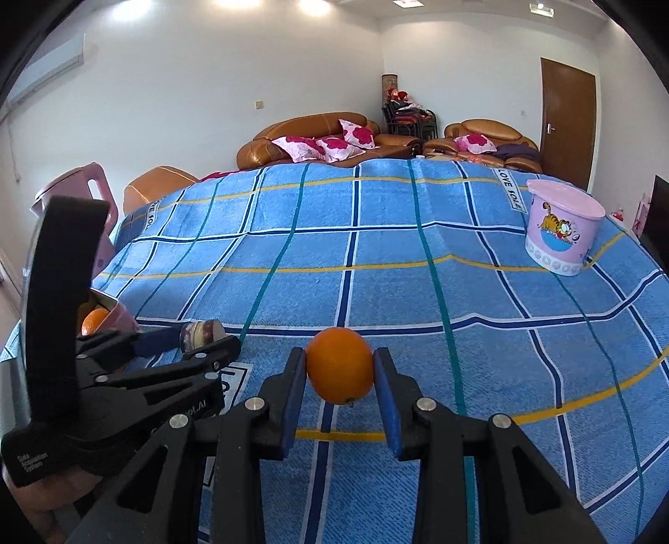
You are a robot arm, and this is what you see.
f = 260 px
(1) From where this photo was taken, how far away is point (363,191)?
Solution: It's 32.3 cm away.
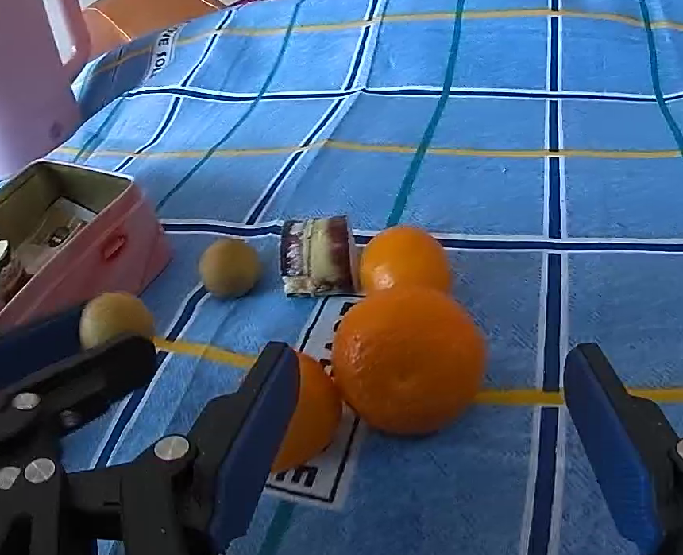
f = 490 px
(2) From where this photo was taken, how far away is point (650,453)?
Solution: It's 6.7 cm away.
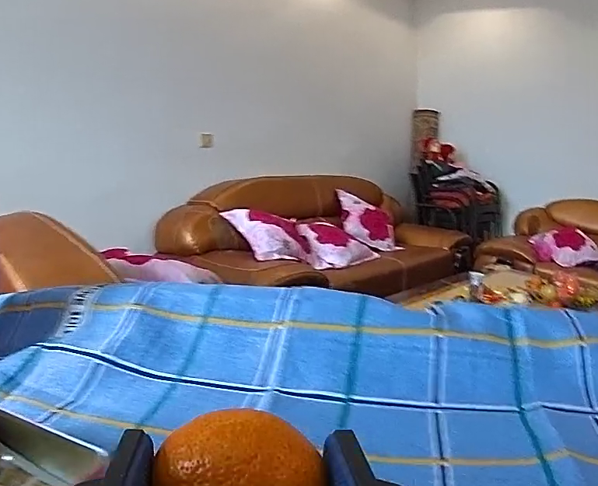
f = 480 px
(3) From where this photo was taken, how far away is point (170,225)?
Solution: It's 258.9 cm away.
